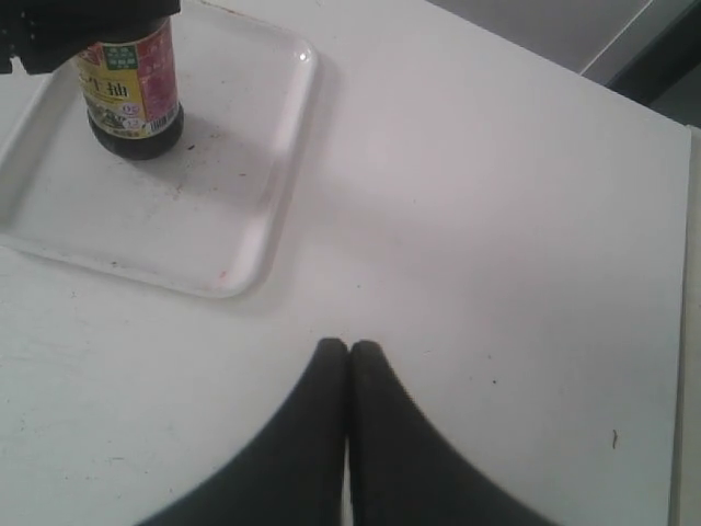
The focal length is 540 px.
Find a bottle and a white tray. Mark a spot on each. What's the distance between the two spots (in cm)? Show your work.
Bottle: at (127, 70), depth ≈ 32.5 cm
White tray: at (181, 221), depth ≈ 41.5 cm
Offset across the image ≈ 8.7 cm
Depth offset = 41.5 - 32.5 = 9.0 cm
Straight-line distance = √(offset across the image² + depth offset²) = √(8.7² + 9.0²) = 12.5 cm
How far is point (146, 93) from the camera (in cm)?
35.2
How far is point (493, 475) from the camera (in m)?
0.397
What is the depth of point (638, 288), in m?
0.496
